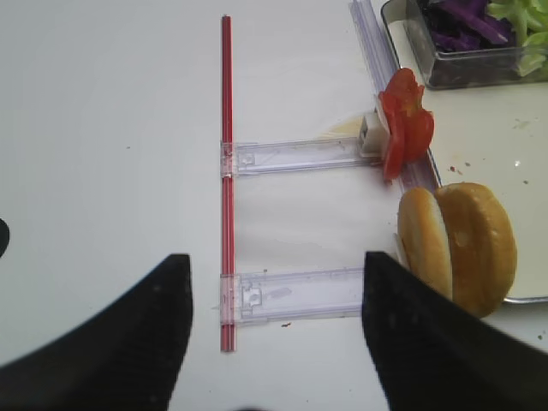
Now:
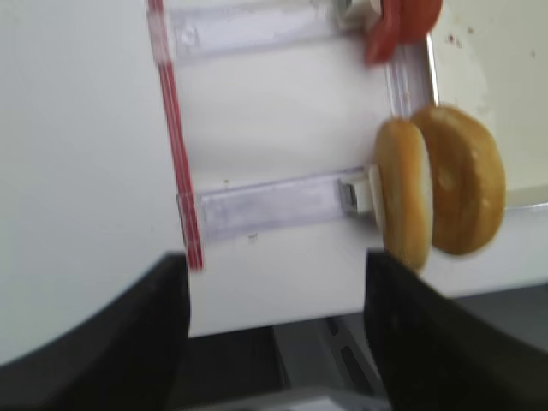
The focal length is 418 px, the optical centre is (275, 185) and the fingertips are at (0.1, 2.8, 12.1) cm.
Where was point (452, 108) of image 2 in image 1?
[454, 183]
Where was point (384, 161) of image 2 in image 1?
[404, 221]
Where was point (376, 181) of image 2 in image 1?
[399, 246]
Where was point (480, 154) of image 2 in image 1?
[480, 198]
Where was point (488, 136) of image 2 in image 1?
[485, 188]
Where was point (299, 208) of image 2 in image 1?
[330, 299]
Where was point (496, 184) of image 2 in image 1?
[500, 219]
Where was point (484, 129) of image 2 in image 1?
[480, 185]
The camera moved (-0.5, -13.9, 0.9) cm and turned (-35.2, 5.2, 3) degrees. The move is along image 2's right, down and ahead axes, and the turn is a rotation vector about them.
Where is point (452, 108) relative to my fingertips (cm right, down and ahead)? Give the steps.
In image 1: (454, 183)
Lens distortion: small
Corrected for the turn = (454, 183) rotated by (35.2, -5.2, -3) degrees = (437, -118)
Parallax in y = -118 - 108 = -226 px
Pixels from centre = -118 - 185 = -303 px
Depth = (focal length · move down - pixels from centre · move ahead) / parallax = (418 · (-13.9) - (-303) · 0.9) / (-226) = (-5810.2 - (-272.7)) / (-226) = -5537.5 / (-226) = 24.5 cm
Right of the camera = (x - centre x) · depth / focal length = (452 - 275) · 24.5 / 418 = 10.4 cm
Down from the camera = (y - centre y) · depth / focal length = (108 - 185) · 24.5 / 418 = -4.5 cm
Offset = (right, down, depth) - fingertips = (10.4, -4.5, 24.5) - (0.1, 2.8, 12.1) = (10.3, -7.3, 12.4) cm
Between the fingers? no
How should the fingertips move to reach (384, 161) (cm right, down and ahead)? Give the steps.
In image 1: (404, 221)
Lens distortion: small
Corrected for the turn = (404, 221) rotated by (35.2, -5.2, -3) degrees = (373, -64)
Parallax in y = -64 - 161 = -225 px
Pixels from centre = -64 - 185 = -249 px
Depth = (focal length · move down - pixels from centre · move ahead) / parallax = (418 · (-13.9) - (-249) · 0.9) / (-225) = (-5810.2 - (-224.1)) / (-225) = -5586.1 / (-225) = 24.8 cm
Right of the camera = (x - centre x) · depth / focal length = (384 - 275) · 24.8 / 418 = 6.5 cm
Down from the camera = (y - centre y) · depth / focal length = (161 - 185) · 24.8 / 418 = -1.4 cm
Offset = (right, down, depth) - fingertips = (6.5, -1.4, 24.8) - (0.1, 2.8, 12.1) = (6.4, -4.2, 12.7) cm
Between the fingers? no
